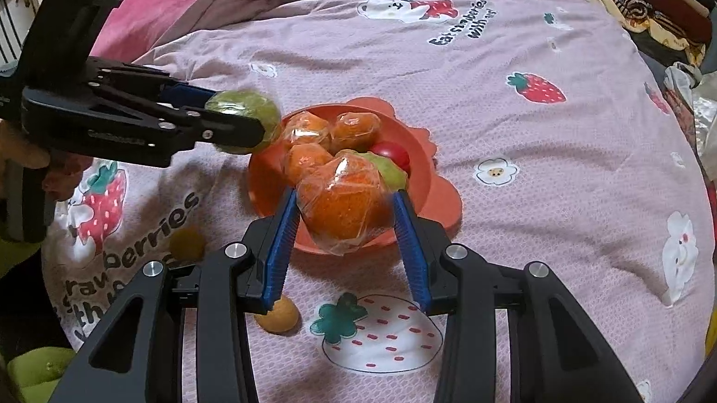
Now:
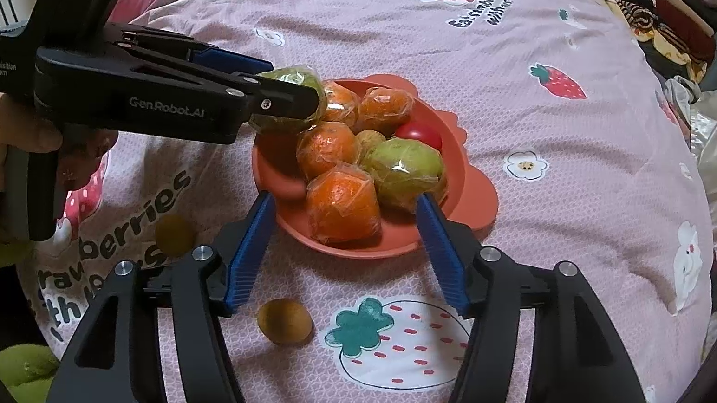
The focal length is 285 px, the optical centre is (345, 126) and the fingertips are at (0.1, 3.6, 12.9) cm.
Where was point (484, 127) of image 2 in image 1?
[456, 140]
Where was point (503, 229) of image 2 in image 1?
[469, 231]
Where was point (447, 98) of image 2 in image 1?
[422, 115]
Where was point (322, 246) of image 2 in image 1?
[309, 248]
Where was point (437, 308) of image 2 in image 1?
[405, 301]
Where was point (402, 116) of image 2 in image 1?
[370, 136]
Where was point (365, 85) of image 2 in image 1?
[344, 109]
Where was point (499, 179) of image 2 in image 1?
[468, 186]
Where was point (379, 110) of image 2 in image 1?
[350, 132]
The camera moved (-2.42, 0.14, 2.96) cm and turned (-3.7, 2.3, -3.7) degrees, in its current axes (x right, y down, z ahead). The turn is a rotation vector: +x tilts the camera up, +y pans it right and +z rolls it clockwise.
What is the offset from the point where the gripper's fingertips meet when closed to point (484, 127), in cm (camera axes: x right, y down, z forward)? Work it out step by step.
Same point in image 1: (456, 140)
Lens distortion: too large to triangulate
Estimated depth ≈ 20.2 cm
Right of the camera ≈ 10.7 cm
Down from the camera ≈ 0.1 cm
Offset = (right, down, depth) - fingertips = (10.7, 0.1, 20.2) - (0.1, 3.6, 12.9) = (10.6, -3.5, 7.3) cm
Between the fingers? no
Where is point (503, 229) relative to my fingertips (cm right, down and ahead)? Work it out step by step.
Same point in image 1: (469, 231)
Lens distortion: too large to triangulate
Estimated depth ≈ 14.2 cm
Right of the camera ≈ 9.3 cm
Down from the camera ≈ 6.1 cm
Offset = (right, down, depth) - fingertips = (9.3, 6.1, 14.2) - (0.1, 3.6, 12.9) = (9.2, 2.5, 1.3) cm
Between the fingers? no
